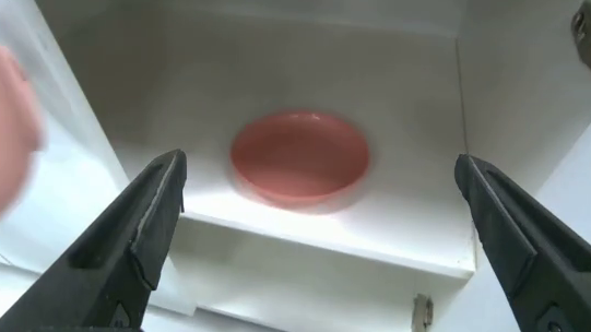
Question: Depth estimate for the spot at pixel x=214, y=202, please. Use a full sentence.
Answer: The spot at pixel x=214, y=202 has a depth from the camera of 444 millimetres.

Question: How far away from the viewer does the spot at pixel x=477, y=297 sit? Use a full sentence.
Answer: The range from the camera to the spot at pixel x=477, y=297 is 371 millimetres.

Question: What depth would a depth sensor at the camera report for the spot at pixel x=398, y=234? Use a full sentence.
Answer: Seen from the camera, the spot at pixel x=398, y=234 lies at a depth of 419 millimetres.

Question: how far away is the spot at pixel x=214, y=202 from the spot at pixel x=477, y=297
Use a full sentence.
Answer: The distance of the spot at pixel x=477, y=297 from the spot at pixel x=214, y=202 is about 314 millimetres.

Question: Compare the spot at pixel x=228, y=161 with the spot at pixel x=113, y=69: which one is closer to the camera? Use a full sentence.
Answer: In the depth comparison of the spot at pixel x=228, y=161 and the spot at pixel x=113, y=69, the closer one is the spot at pixel x=228, y=161.

Question: Tell me the distance from the camera to the spot at pixel x=480, y=75. Use a full sentence.
Answer: The picture puts the spot at pixel x=480, y=75 at a depth of 527 millimetres.

Question: Let me check the distance from the spot at pixel x=398, y=234 to the spot at pixel x=228, y=161. Use a full sentence.
Answer: The vector from the spot at pixel x=398, y=234 to the spot at pixel x=228, y=161 has a length of 242 millimetres.

Question: Work out how far the spot at pixel x=210, y=182 is from the camera's viewpoint. Use a full sentence.
Answer: The spot at pixel x=210, y=182 lies at roughly 468 millimetres from the camera.

